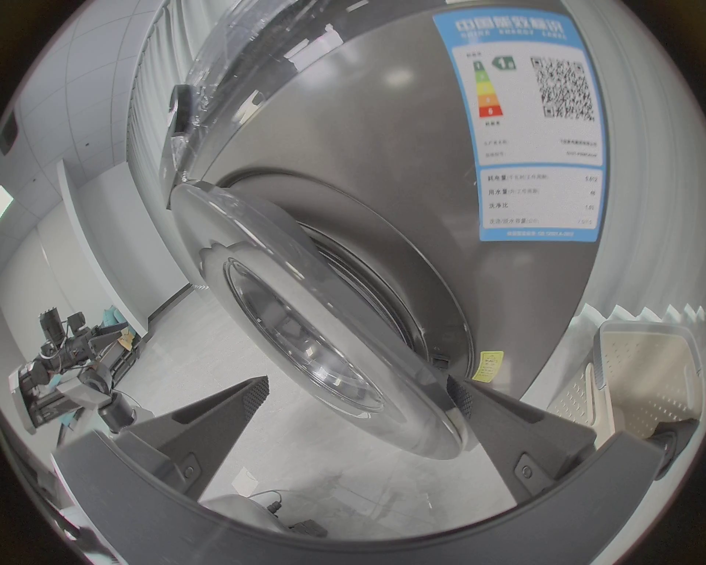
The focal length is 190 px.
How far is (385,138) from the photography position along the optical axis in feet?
0.262

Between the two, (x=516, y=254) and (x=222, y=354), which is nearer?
(x=516, y=254)

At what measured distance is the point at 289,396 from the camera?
0.703 meters

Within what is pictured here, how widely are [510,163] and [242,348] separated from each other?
1.356 metres

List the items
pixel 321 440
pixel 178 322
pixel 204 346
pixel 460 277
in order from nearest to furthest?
pixel 460 277, pixel 321 440, pixel 204 346, pixel 178 322

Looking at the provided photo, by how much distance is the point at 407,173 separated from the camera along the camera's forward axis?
0.087m

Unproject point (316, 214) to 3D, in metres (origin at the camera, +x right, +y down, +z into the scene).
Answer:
(-0.028, -0.052, 0.138)

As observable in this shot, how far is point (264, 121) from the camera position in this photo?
0.098 m

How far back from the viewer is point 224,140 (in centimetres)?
12.2

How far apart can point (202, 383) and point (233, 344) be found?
0.331 m

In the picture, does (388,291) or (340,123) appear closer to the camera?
(340,123)

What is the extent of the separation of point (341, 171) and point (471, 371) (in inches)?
7.91

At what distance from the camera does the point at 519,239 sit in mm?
77

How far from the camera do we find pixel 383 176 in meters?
0.094

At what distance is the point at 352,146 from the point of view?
90 mm

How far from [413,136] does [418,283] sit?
9.1 centimetres

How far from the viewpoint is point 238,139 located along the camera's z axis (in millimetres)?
116

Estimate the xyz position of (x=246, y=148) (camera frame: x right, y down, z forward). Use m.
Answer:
(-0.085, -0.107, 0.120)

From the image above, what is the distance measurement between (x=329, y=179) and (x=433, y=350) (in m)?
0.173

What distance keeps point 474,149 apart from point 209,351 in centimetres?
165.0

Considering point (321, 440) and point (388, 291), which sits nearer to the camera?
point (388, 291)

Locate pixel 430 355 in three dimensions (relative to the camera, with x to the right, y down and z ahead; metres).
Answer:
(0.079, 0.074, 0.179)

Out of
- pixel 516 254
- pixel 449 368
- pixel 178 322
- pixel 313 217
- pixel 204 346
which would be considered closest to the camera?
pixel 516 254
